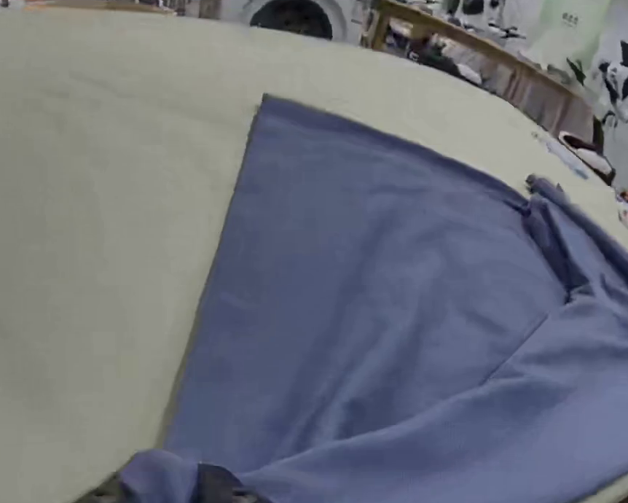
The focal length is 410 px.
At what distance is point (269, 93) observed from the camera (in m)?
0.491

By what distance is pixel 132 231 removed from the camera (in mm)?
220

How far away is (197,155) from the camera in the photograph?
31.3 centimetres

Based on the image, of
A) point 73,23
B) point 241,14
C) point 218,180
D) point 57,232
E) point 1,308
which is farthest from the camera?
point 241,14

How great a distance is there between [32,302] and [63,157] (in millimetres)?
141

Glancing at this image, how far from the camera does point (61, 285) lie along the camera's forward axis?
0.568ft

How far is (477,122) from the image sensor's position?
81.6cm

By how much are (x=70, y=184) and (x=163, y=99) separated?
0.185m

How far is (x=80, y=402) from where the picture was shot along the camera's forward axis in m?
0.138

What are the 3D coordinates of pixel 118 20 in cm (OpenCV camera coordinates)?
(-35.8, -49.0, 70.7)

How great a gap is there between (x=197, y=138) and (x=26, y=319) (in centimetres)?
22.4

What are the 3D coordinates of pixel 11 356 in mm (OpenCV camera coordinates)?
(-123, 44, 136)

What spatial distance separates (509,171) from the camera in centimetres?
60.5

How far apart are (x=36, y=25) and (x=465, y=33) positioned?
1778mm

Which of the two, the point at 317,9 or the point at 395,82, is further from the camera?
the point at 317,9

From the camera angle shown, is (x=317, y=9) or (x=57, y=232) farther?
(x=317, y=9)

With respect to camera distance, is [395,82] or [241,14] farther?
[241,14]

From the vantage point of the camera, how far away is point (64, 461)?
4.69 inches

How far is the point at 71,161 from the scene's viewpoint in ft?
0.827

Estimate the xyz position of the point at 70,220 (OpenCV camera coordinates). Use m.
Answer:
(-0.138, -0.020, 0.209)

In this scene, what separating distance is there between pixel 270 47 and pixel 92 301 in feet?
2.388

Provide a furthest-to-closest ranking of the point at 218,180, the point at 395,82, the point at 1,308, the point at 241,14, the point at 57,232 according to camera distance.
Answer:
the point at 241,14
the point at 395,82
the point at 218,180
the point at 57,232
the point at 1,308

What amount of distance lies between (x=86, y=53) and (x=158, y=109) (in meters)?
0.226
